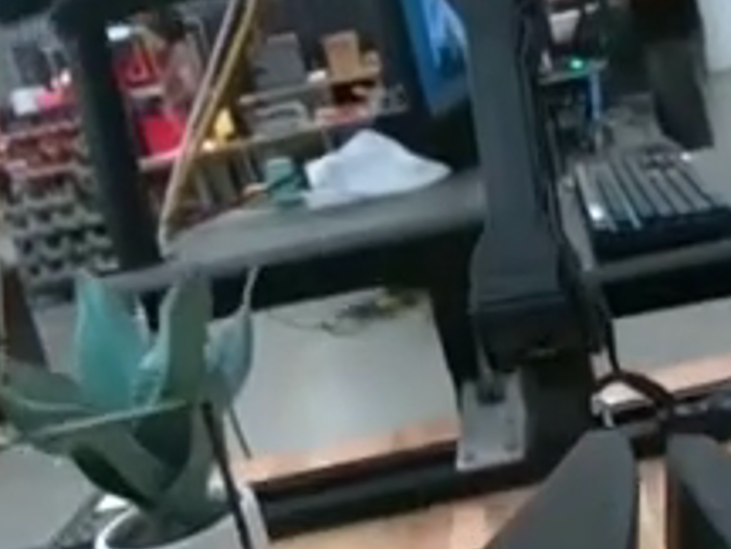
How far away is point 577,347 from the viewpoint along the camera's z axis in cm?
80.8

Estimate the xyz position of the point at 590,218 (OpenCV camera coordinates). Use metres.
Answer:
(0.269, -0.066, 1.276)

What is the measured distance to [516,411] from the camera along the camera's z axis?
0.906m

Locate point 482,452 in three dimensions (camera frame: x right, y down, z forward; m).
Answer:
(0.094, 0.139, 0.851)

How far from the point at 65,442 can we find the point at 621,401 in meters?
0.424

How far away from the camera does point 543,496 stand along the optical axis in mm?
88

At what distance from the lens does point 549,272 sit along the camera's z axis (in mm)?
733

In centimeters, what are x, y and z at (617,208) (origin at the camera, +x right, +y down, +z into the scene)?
(30.9, -8.0, 130.7)

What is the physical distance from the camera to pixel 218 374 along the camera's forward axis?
72.5 cm

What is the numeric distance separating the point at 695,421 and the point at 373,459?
0.873ft

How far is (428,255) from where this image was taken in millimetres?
1191

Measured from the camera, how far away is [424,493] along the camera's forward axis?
841 mm

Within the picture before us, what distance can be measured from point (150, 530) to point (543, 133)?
364mm

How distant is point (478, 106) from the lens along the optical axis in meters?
0.738

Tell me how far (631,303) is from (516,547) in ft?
3.514

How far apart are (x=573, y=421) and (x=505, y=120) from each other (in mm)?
244

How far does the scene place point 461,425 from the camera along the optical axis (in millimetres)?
916
